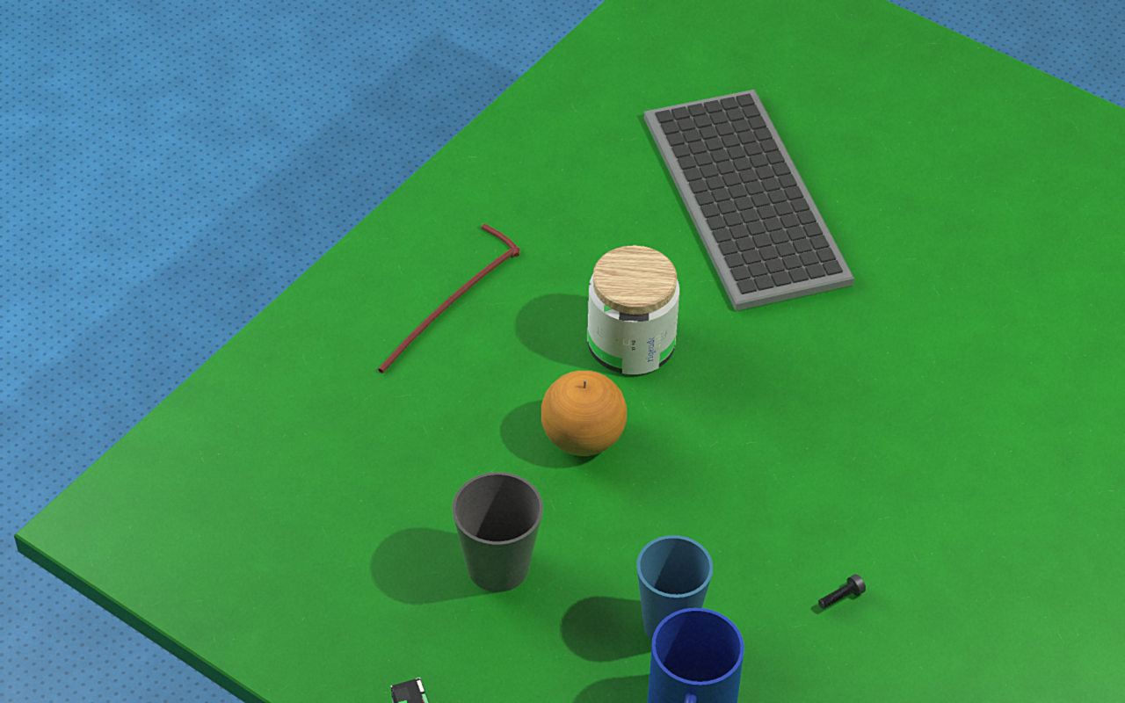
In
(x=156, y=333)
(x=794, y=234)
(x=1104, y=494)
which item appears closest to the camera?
(x=1104, y=494)

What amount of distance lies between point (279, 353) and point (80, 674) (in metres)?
0.673

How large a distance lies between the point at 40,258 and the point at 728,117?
1.157 metres

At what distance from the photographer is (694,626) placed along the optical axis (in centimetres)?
205.8

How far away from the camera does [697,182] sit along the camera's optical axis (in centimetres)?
250.6

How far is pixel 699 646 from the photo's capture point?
208.0cm

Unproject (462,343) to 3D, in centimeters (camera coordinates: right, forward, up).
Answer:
(-10.1, 237.2, 0.8)

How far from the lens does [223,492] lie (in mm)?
2242

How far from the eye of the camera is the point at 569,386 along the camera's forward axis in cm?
223.8

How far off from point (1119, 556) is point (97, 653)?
127.6cm

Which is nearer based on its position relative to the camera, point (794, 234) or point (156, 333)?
point (794, 234)

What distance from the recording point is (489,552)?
2.106 m

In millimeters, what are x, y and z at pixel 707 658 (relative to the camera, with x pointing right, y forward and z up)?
(129, 2091, -275)

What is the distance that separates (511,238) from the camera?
2470mm

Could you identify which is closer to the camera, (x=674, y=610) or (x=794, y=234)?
(x=674, y=610)

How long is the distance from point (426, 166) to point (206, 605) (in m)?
0.609

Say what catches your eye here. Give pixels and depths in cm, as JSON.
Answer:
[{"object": "jar", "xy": [633, 310], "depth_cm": 227.3}, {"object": "bolt", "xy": [842, 592], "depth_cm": 215.8}]

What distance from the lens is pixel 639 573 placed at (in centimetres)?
207.2
